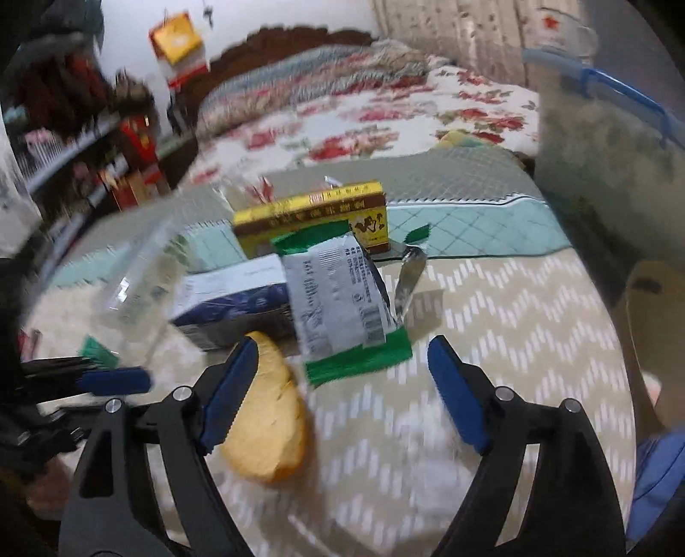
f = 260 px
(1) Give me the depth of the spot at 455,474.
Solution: 10.3 cm, roughly.
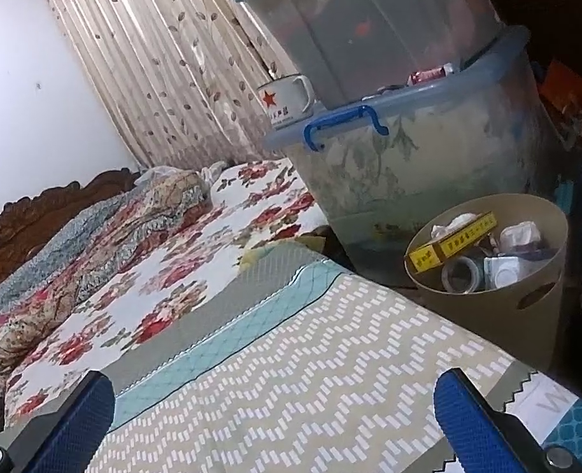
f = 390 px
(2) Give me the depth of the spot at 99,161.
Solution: 239.9 cm, roughly.
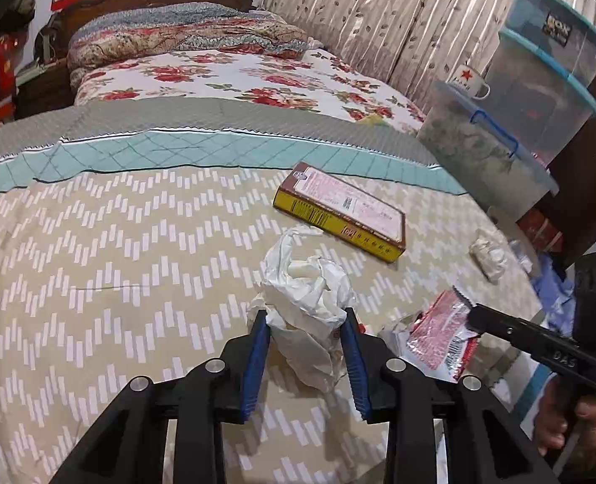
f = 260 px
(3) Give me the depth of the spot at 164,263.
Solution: 15.4 cm, roughly.
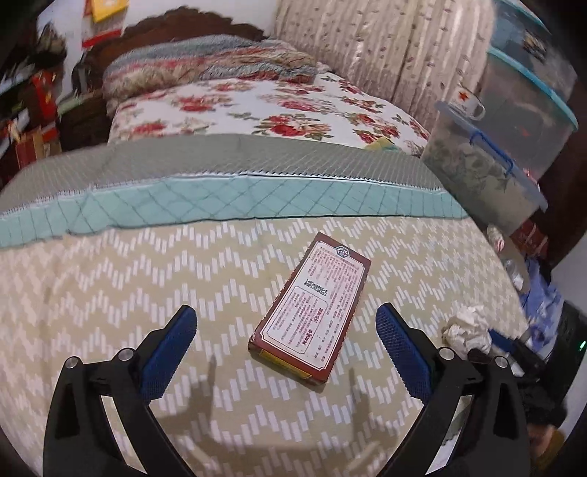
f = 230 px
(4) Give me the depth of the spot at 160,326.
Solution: 14.5 cm, roughly.
